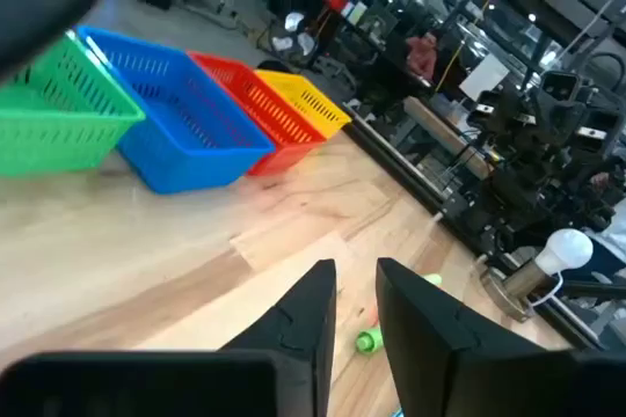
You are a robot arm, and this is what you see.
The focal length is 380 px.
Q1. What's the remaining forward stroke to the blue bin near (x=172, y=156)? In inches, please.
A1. Around 6.7 in forward.

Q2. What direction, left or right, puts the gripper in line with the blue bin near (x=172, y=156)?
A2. I'd say left.

